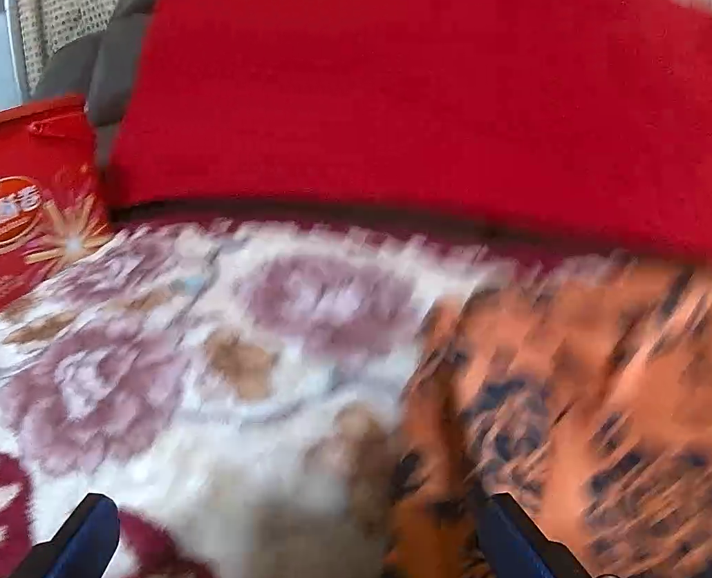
For this image, determine the depth of the point at (150, 237). Use inches. No need to be exact. Just the number.
17
The point at (316, 300) and the point at (86, 480): distance, in inches? No need to be exact. Just the number.
8
Check: the point at (534, 162) nearer than 9 inches to camera?
no
Need depth of the point at (86, 480) from the camera. Use inches. No need to be exact. Just the number.
6
Let me know the depth of the point at (556, 304). Use inches. No need to be exact. Just the number.
9
Please determine how far apart the point at (556, 304) and the point at (441, 134) are. Use inches. No need to be exact. Just the number.
13
